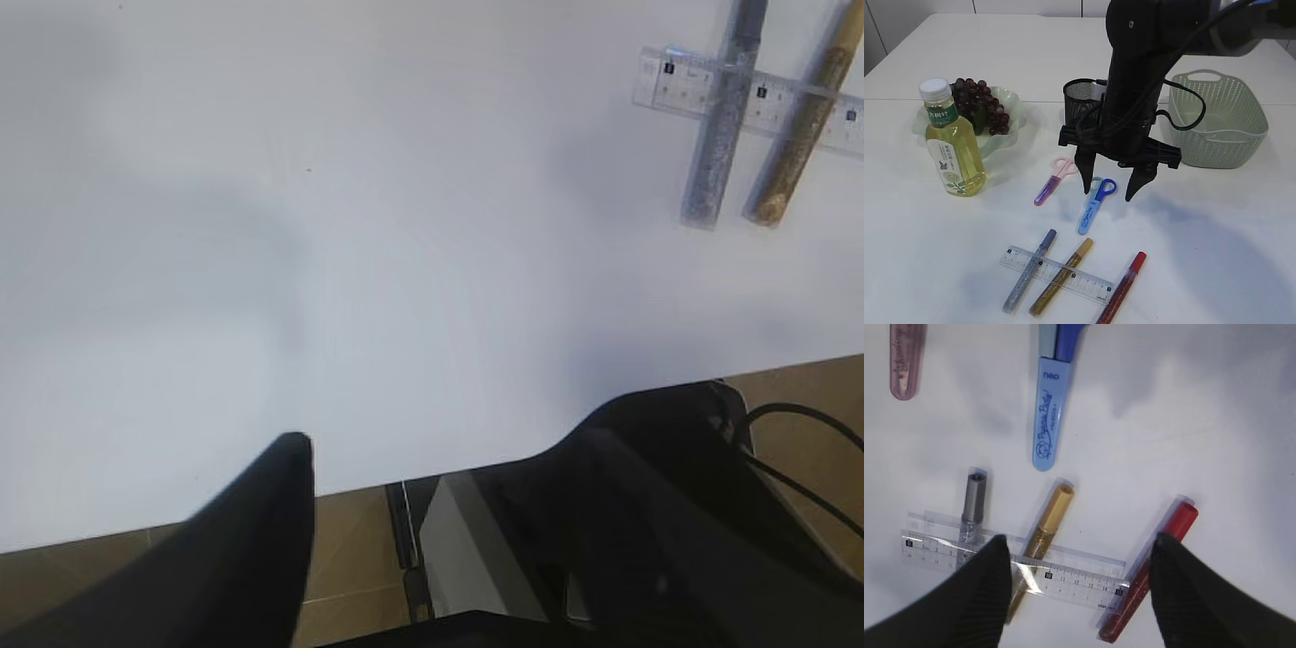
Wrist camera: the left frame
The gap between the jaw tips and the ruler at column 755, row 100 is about 305 millimeters.
